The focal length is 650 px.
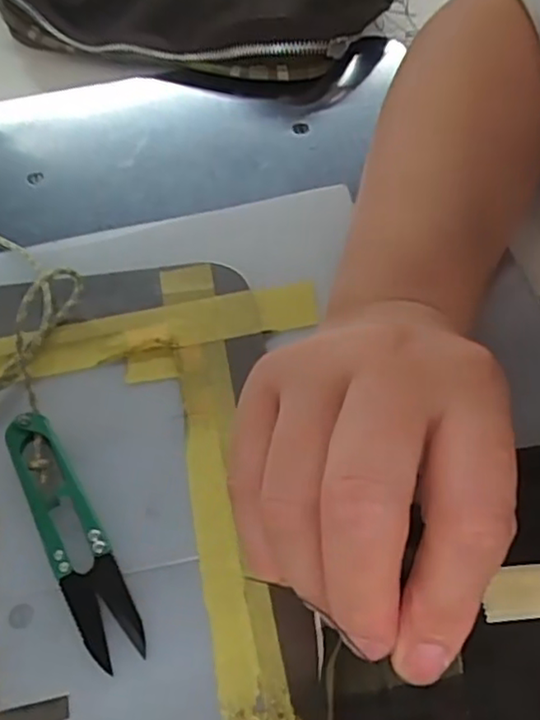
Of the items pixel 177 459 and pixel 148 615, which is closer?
pixel 148 615

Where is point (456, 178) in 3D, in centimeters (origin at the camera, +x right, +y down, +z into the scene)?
(7.4, -7.2, 26.2)

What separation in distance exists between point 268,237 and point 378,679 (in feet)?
0.743

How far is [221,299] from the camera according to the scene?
0.306 m

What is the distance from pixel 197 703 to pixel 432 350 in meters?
0.152

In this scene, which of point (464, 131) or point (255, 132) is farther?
point (255, 132)

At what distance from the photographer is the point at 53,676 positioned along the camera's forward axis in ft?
0.741

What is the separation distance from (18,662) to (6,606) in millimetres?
21

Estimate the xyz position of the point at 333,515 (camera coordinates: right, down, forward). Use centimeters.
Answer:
(1.3, 3.1, 12.9)

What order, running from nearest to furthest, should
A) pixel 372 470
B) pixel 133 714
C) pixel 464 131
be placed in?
pixel 372 470, pixel 133 714, pixel 464 131

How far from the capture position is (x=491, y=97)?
273 millimetres

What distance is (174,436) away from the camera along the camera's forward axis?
0.892 feet

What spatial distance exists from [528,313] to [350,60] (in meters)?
0.190

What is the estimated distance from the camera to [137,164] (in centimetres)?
35.9

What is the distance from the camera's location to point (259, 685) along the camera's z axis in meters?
0.221

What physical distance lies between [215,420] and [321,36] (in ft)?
0.778

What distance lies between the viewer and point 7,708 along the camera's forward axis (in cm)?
22.1

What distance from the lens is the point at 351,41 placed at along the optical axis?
15.04 inches

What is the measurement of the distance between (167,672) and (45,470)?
92 millimetres

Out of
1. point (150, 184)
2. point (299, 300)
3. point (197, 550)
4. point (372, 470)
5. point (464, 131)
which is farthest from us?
point (150, 184)

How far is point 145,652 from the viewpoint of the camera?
22.9 centimetres

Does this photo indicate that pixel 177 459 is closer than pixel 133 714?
No

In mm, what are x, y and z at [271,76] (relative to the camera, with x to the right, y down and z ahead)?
(1, -164, 383)
